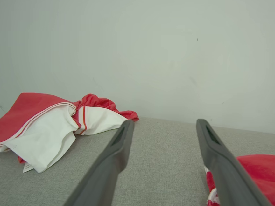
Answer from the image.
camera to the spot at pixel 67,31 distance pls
24 in.
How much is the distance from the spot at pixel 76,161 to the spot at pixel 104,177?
9 in.
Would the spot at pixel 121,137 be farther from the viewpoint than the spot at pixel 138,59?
No.
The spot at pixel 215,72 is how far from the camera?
22 in.
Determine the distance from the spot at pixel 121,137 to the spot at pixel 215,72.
23 in.
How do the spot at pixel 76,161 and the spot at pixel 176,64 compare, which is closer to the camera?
The spot at pixel 76,161.
